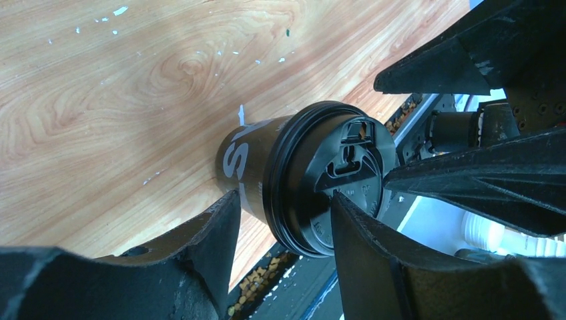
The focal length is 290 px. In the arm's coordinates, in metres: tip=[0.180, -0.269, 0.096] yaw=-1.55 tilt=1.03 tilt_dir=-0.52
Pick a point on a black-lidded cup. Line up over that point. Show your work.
Black-lidded cup: at (292, 158)
Spot straight below the gripper: (285, 196)
Error right in the picture ≈ -0.003 m
Error up in the picture ≈ 0.020 m
Picture right, in the arm's axes = (cos(yaw), sin(yaw)) = (cos(-1.55), sin(-1.55)) = (0.021, -1.000)
Picture up, in the arm's axes = (-sin(yaw), cos(yaw)) = (1.000, 0.021)
Move = error right × picture right + error up × picture up = -0.003 × (0.021, -1.000) + 0.020 × (1.000, 0.021) = (0.020, 0.003) m
Goal = tip + move = (0.180, -0.269) + (0.020, 0.003) = (0.200, -0.266) m
Distance to move = √(0.020² + 0.003²) = 0.02022 m
Lined up before the move (within 0.02 m)? 0.02022 ≥ 0.02, so no
